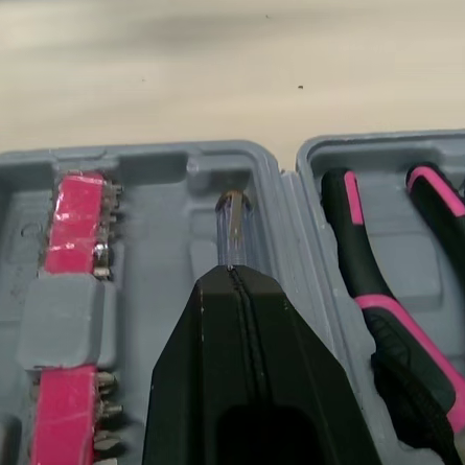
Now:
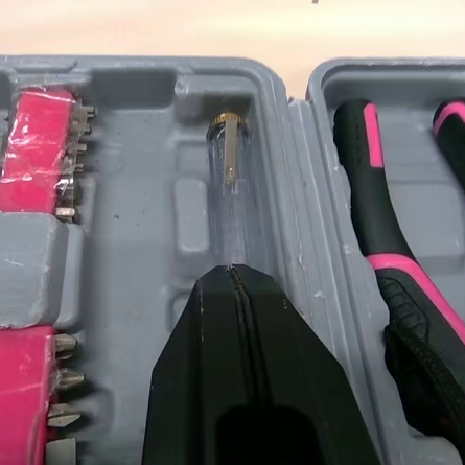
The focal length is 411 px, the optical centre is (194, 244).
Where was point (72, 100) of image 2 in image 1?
[103, 181]
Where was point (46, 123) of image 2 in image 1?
[83, 201]
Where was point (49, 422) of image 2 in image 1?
[95, 446]
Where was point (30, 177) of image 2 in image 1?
[73, 244]
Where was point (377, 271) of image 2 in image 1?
[364, 309]
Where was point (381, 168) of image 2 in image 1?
[362, 224]
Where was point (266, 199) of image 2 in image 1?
[267, 254]
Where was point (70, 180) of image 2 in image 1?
[105, 245]
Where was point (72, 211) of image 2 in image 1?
[107, 271]
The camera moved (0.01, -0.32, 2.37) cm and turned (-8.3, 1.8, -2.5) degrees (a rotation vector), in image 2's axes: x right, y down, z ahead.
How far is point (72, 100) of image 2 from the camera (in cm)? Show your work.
Match in image 1: (103, 181)
Lens distortion: small
With the camera's turn undone = (103, 181) rotated by (8.3, -1.8, 2.5) degrees = (90, 113)
Shift in x = 90 − 72 = 18 px
Pixels from centre = 90 − 194 = -104 px
Depth = (focal length × move right − pixels from centre × move ahead) / shift = (411 × 0.01 − (-104) × 2.37) / 18 = (4.11 − (-246.48)) / 18 = 250.59 / 18 = 13.9 cm
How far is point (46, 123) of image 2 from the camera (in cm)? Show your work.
Match in image 1: (83, 201)
Lens distortion: small
With the camera's turn undone = (83, 201) rotated by (8.3, -1.8, 2.5) degrees = (69, 133)
Shift in x = 69 − 46 = 23 px
Pixels from centre = 69 − 194 = -125 px
Depth = (focal length × move right − pixels from centre × move ahead) / shift = (411 × 0.01 − (-125) × 2.37) / 23 = (4.11 − (-296.25)) / 23 = 300.36 / 23 = 13.1 cm
